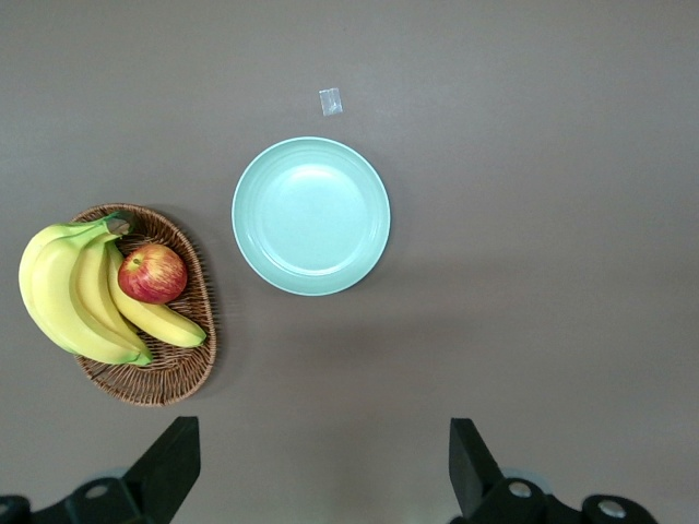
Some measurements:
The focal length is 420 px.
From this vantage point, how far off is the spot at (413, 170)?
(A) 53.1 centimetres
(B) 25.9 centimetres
(A)
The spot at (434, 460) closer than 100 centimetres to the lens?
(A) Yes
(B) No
(A)
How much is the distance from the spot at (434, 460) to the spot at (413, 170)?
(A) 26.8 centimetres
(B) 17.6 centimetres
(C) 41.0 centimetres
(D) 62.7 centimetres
(C)
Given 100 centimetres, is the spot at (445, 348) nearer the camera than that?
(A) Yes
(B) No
(A)
